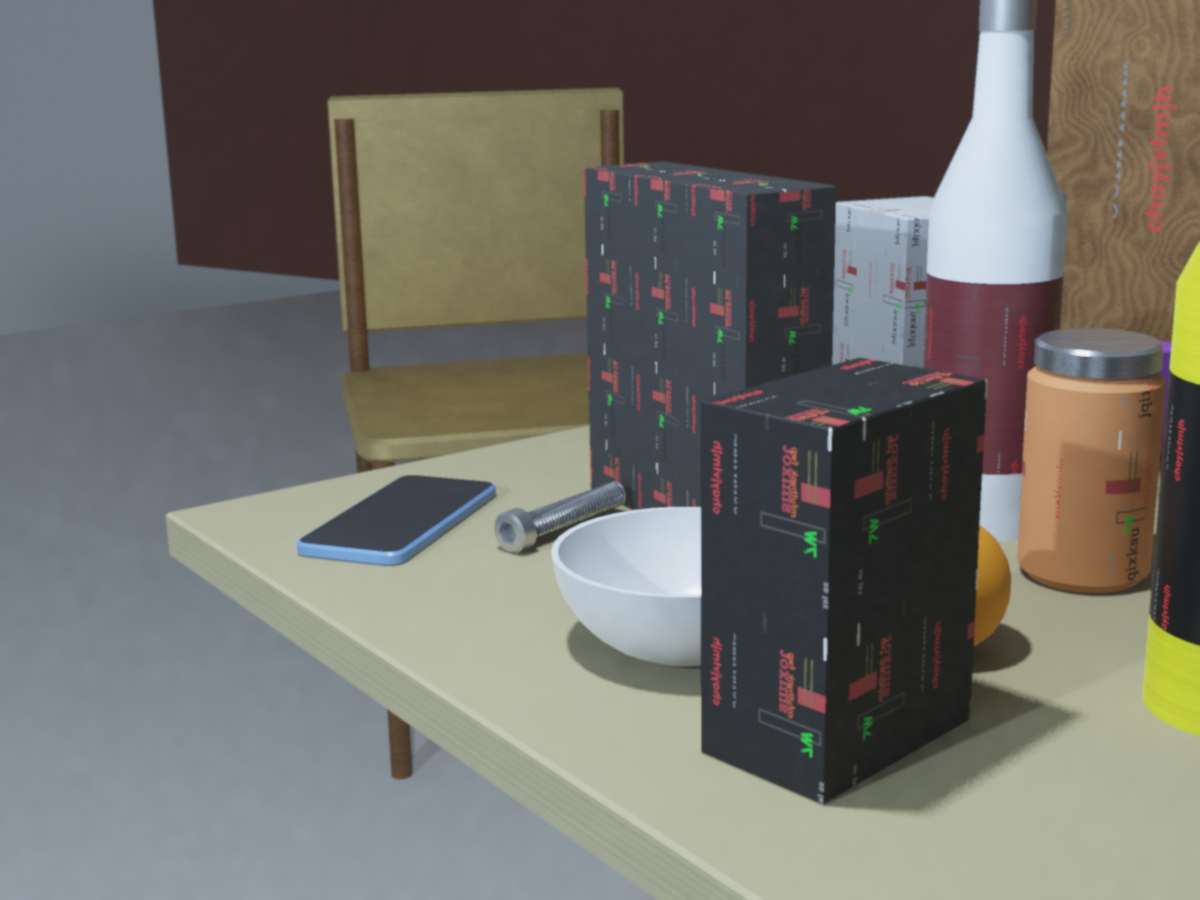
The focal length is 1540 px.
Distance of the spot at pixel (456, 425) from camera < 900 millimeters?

No

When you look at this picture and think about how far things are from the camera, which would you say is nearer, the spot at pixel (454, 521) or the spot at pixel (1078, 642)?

spot at pixel (1078, 642)

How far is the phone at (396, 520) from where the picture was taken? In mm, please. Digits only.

922

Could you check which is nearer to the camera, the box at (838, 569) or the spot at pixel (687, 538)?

box at (838, 569)

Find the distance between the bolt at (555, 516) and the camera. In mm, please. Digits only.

901

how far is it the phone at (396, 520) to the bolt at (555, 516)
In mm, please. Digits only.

98

